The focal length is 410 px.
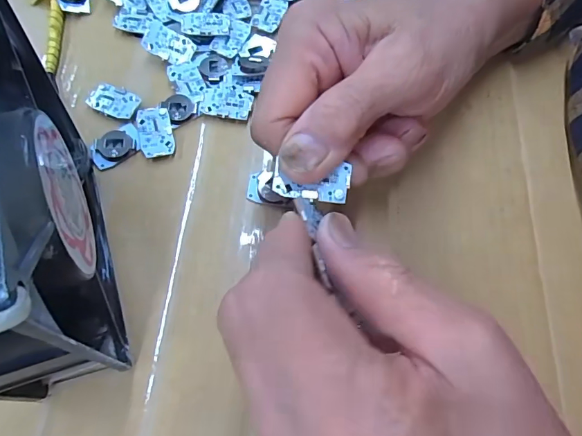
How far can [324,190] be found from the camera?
0.161 metres

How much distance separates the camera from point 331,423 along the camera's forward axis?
88mm

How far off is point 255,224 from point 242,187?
0.91 inches

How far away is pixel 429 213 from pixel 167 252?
0.140m

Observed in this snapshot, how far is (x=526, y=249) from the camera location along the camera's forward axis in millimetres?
217

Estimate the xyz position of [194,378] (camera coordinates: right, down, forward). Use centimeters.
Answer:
(-4.4, 7.3, 18.7)

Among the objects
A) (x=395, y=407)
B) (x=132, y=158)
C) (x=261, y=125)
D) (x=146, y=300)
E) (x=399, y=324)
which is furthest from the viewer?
(x=132, y=158)

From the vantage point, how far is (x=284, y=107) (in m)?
0.163

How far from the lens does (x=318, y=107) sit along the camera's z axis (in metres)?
0.154

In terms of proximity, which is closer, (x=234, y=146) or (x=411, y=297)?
(x=411, y=297)

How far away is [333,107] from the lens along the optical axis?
0.151 meters

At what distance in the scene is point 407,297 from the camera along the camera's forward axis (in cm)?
12.5

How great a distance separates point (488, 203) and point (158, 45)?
212 millimetres

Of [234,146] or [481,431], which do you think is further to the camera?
[234,146]

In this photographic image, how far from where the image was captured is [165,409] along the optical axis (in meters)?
0.182

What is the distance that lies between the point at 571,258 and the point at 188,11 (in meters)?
0.263

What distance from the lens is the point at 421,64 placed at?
15.2cm

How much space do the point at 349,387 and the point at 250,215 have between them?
0.137 meters

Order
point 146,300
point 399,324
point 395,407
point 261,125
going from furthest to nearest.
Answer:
1. point 146,300
2. point 261,125
3. point 399,324
4. point 395,407

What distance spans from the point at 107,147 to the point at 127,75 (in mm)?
55

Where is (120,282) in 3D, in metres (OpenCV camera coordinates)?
(-0.084, 0.032, 0.201)

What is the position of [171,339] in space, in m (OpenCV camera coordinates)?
(-0.056, 0.057, 0.191)

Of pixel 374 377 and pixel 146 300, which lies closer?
pixel 374 377
